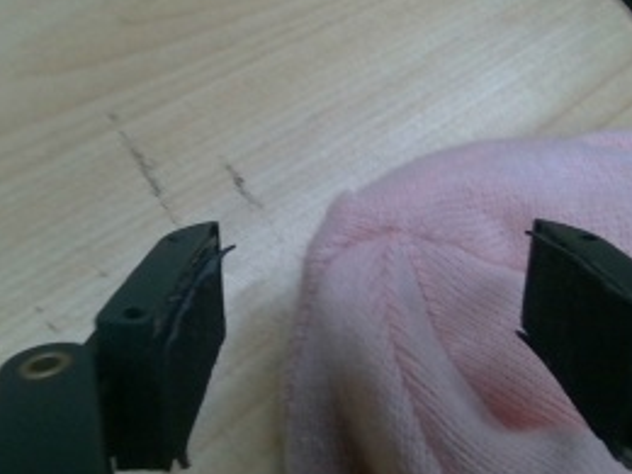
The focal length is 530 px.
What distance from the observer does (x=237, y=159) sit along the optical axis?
15.2 cm

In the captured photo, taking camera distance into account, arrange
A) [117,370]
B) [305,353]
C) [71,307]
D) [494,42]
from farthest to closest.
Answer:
[494,42]
[71,307]
[305,353]
[117,370]

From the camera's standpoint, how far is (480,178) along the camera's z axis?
0.12 metres

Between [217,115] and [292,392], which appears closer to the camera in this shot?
[292,392]

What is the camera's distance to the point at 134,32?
0.522 feet

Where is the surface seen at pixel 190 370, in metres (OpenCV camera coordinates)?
(-0.019, 0.020, 0.080)

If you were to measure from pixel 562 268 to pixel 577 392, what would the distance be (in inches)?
0.77

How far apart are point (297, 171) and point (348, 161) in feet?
0.05

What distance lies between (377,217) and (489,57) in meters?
0.07

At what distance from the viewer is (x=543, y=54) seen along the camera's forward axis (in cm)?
16.4

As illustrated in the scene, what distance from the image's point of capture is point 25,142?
5.94 inches

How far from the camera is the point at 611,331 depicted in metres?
0.07

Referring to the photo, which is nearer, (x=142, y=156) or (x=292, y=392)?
(x=292, y=392)

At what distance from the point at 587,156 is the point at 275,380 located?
0.315 feet

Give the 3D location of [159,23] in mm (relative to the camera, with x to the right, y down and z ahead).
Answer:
(-48, -65, 160)

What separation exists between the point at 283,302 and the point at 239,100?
61 millimetres

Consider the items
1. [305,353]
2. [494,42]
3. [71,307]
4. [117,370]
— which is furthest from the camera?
[494,42]

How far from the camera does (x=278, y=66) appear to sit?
15.9 centimetres

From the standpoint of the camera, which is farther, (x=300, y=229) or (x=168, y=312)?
(x=300, y=229)

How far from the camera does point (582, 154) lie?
0.412ft

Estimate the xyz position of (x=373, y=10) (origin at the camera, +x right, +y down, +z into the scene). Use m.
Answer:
(0.018, -0.071, 0.164)

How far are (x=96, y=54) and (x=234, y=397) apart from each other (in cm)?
10.8

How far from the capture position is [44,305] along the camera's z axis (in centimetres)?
14.2
